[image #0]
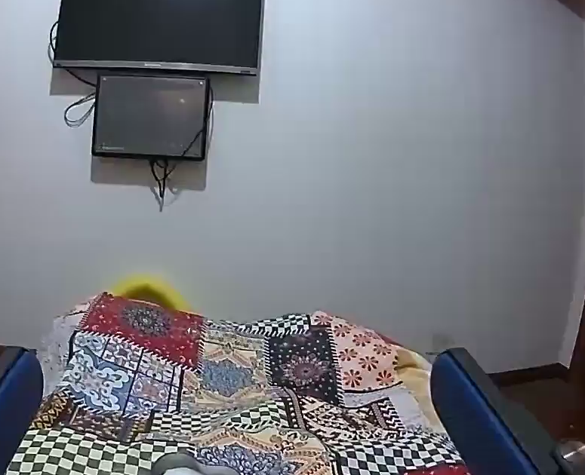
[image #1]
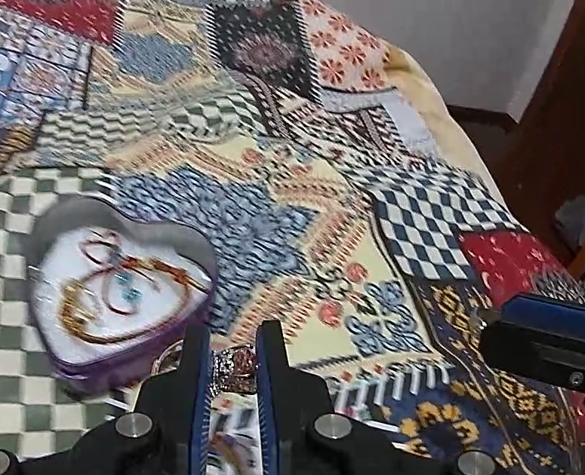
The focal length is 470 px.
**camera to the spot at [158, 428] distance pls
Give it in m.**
about 0.08 m

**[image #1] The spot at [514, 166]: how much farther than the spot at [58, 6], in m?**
about 1.37 m

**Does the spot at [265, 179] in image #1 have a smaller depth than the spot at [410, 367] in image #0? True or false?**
true

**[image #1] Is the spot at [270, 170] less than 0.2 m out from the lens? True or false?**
false

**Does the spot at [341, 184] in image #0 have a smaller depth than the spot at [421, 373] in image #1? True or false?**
false

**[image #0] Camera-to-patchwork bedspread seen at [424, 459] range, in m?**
about 0.55 m

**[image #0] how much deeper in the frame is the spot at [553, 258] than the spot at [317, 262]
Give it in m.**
about 0.27 m

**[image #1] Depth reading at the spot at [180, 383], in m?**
about 0.09 m

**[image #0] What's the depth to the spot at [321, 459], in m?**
about 0.50 m

